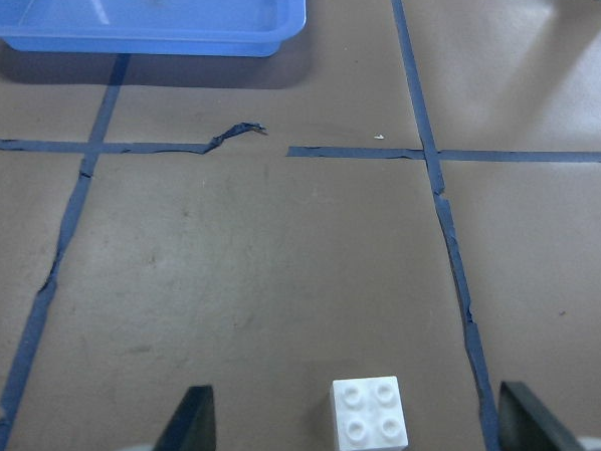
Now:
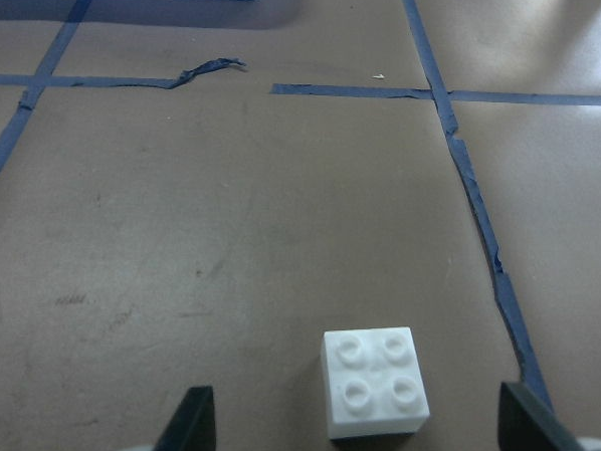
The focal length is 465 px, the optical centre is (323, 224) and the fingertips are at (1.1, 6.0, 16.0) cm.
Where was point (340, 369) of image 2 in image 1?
[344, 409]
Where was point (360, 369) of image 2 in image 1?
[359, 410]
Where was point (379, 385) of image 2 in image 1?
[372, 422]
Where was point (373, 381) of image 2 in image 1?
[368, 419]
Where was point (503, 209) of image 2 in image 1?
[476, 265]
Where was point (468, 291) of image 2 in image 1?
[444, 339]
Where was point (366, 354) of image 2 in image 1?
[363, 399]
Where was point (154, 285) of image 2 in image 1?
[202, 336]
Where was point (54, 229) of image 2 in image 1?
[121, 289]
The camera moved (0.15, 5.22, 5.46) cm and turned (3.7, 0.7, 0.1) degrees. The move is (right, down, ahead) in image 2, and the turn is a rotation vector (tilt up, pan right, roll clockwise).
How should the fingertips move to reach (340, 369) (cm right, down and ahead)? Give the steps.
Same point in image 1: (344, 409)
Lens distortion: small
Corrected for the turn = (344, 409) rotated by (-3.7, -0.7, -0.1) degrees = (339, 445)
Disparity in y = 445 - 369 = 76 px
Pixels from centre = 445 - 224 = 221 px
Depth = (focal length * move down - pixels from centre * move ahead) / disparity = (465 * 5.22 - 221 * 5.46) / 76 = (2427.3 - 1206.66) / 76 = 1220.64 / 76 = 16.1 cm
Right of the camera = (x - centre x) * depth / focal length = (340 - 323) * 16.1 / 465 = 0.6 cm
Down from the camera = (y - centre y) * depth / focal length = (369 - 224) * 16.1 / 465 = 5.0 cm
From the fingertips = (right, down, depth) - fingertips = (0.6, 5.0, 16.1) - (1.1, 6.0, 16.0) = (-0.5, -1.0, 0.1) cm
Is that point where the fingertips would close? yes
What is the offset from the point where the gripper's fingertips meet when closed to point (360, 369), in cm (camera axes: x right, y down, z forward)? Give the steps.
Same point in image 1: (359, 410)
Lens distortion: small
Corrected for the turn = (359, 410) rotated by (-3.7, -0.7, -0.1) degrees = (355, 446)
Disparity in y = 446 - 369 = 77 px
Pixels from centre = 446 - 224 = 222 px
Depth = (focal length * move down - pixels from centre * move ahead) / disparity = (465 * 5.22 - 222 * 5.46) / 77 = (2427.3 - 1212.12) / 77 = 1215.18 / 77 = 15.8 cm
Right of the camera = (x - centre x) * depth / focal length = (360 - 323) * 15.8 / 465 = 1.3 cm
Down from the camera = (y - centre y) * depth / focal length = (369 - 224) * 15.8 / 465 = 4.9 cm
From the fingertips = (right, down, depth) - fingertips = (1.3, 4.9, 15.8) - (1.1, 6.0, 16.0) = (0.2, -1.1, -0.2) cm
Is that point where the fingertips would close? maybe
